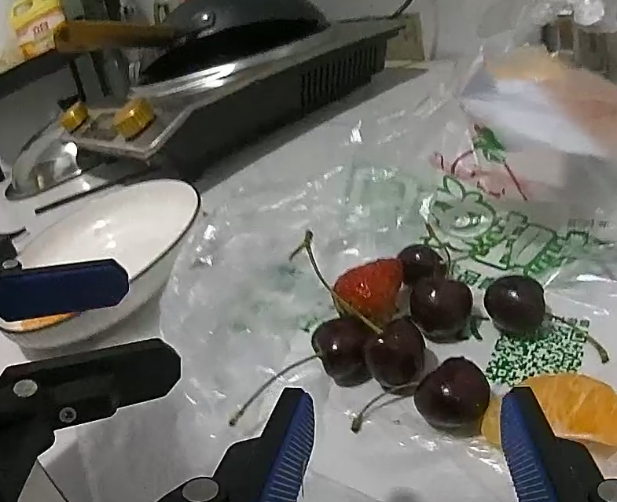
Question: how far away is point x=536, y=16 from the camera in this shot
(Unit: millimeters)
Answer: 452 millimeters.

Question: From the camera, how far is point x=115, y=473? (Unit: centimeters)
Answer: 19.6 centimeters.

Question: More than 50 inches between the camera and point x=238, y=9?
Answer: Nope.

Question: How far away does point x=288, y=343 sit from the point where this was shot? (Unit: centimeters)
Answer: 24.1 centimeters.

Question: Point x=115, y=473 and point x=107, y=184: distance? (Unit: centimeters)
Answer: 42.4 centimeters.

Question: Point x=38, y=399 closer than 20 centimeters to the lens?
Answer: Yep.

